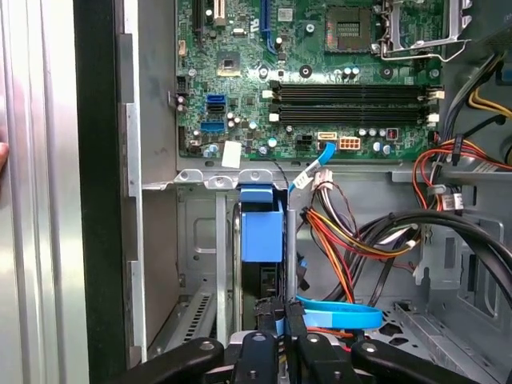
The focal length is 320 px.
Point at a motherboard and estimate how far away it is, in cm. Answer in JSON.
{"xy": [283, 78], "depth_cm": 29.6}
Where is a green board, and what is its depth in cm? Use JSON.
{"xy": [237, 42], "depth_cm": 29.5}
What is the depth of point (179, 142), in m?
0.300
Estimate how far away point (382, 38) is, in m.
0.287
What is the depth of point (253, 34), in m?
0.294
